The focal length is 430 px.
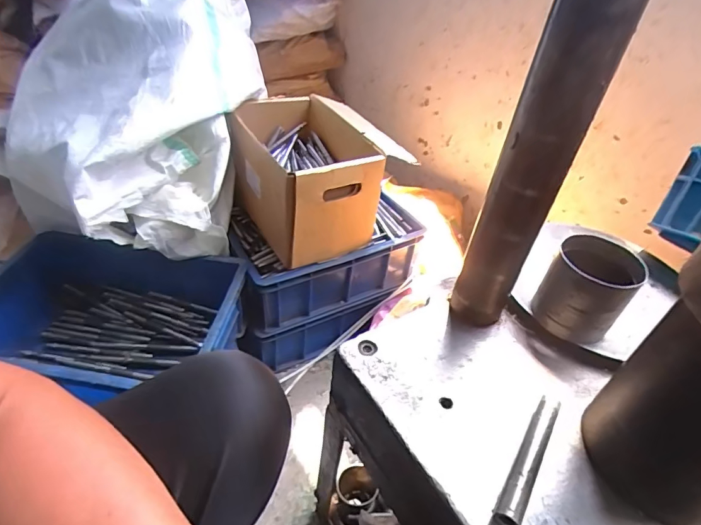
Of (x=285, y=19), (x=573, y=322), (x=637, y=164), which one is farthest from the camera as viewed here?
(x=285, y=19)

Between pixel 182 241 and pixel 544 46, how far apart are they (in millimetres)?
578

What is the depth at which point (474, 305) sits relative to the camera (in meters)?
0.499

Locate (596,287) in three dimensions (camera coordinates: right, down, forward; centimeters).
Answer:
(25.1, 2.6, 43.7)

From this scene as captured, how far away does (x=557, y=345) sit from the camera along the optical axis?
49.6cm

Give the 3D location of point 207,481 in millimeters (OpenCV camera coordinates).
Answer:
(-112, 172, 336)

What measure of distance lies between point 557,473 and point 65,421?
403mm

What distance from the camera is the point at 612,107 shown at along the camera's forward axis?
81.6cm

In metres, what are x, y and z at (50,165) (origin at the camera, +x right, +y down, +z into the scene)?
(-0.439, -0.142, 0.632)

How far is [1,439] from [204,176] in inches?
19.82

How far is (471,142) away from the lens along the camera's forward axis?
119.0 centimetres

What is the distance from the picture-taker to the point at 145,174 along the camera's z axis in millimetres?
656

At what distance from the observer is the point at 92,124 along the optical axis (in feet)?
2.161

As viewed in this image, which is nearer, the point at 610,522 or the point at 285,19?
the point at 610,522

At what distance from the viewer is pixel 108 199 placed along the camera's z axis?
2.002 feet

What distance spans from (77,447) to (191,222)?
445 mm

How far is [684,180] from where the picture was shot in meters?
0.560

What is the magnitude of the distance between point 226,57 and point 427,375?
76.0cm

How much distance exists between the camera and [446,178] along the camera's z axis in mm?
1257

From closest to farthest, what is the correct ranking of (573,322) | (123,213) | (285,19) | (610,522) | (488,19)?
1. (610,522)
2. (573,322)
3. (123,213)
4. (488,19)
5. (285,19)

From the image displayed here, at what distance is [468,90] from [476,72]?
0.049m

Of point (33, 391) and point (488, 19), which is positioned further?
point (488, 19)

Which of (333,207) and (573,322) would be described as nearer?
(573,322)
